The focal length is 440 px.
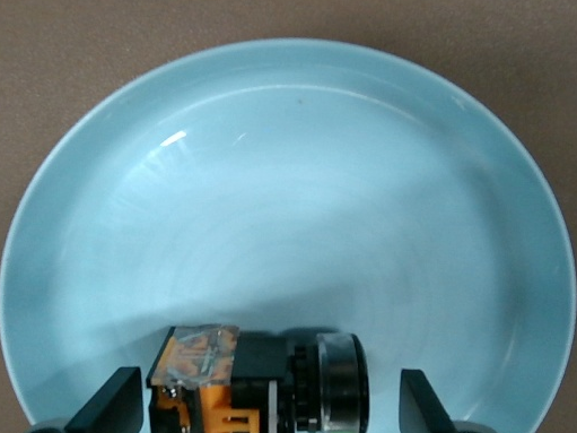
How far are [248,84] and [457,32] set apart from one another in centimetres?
6.8

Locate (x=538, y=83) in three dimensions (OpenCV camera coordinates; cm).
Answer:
(8.1, -4.3, 14.1)

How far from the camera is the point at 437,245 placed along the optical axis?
0.487 feet

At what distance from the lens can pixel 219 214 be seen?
0.146 meters

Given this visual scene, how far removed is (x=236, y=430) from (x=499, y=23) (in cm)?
14.9

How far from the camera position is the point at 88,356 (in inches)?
6.12

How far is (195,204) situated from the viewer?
0.145 m

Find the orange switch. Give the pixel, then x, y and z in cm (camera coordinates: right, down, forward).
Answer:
[225, 398], at (-1.9, 5.4, 12.9)

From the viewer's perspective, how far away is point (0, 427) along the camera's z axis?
170 millimetres

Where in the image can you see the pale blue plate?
(295, 167)

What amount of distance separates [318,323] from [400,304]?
0.030 meters

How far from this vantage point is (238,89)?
0.132m

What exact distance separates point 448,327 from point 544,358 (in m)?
0.033

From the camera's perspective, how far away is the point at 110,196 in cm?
14.1

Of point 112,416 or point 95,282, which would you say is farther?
point 95,282

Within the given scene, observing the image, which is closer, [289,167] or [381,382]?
[289,167]

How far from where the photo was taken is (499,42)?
0.451 feet

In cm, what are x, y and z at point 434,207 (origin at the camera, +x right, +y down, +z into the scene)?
(4.9, -0.3, 14.5)
